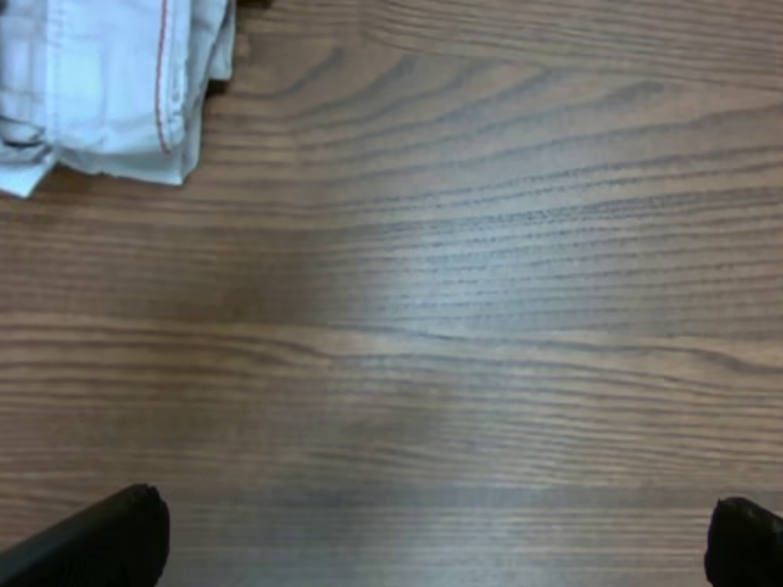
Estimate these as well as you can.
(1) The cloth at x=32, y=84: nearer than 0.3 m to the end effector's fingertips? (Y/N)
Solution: Y
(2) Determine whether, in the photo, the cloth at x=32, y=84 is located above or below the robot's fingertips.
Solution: above
